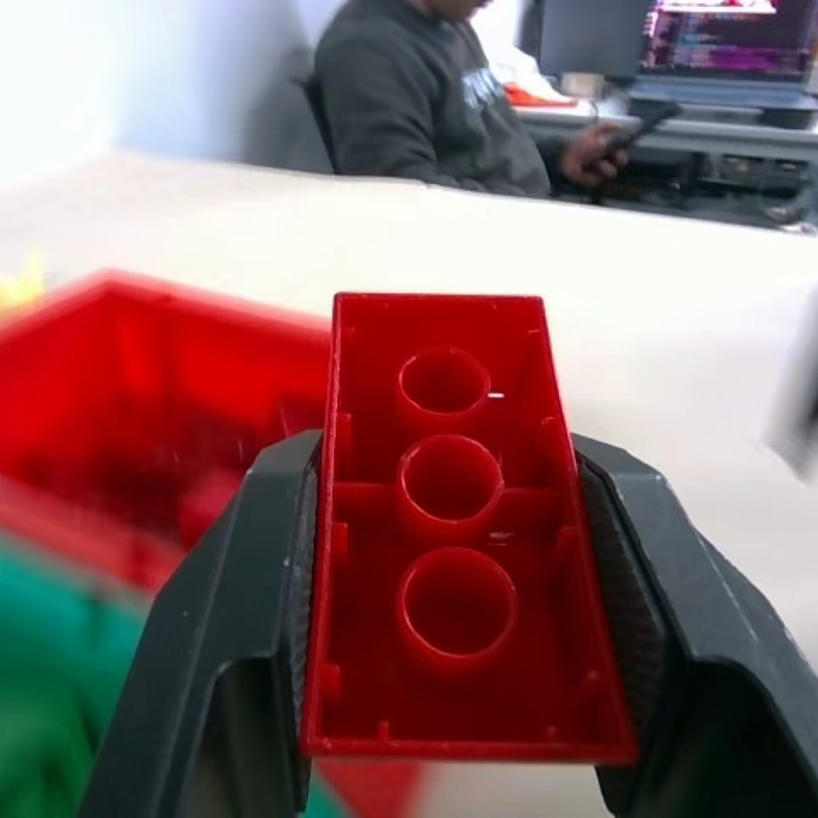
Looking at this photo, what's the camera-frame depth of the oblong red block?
8.2 cm

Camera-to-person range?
95.5 cm

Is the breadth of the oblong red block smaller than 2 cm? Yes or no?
no

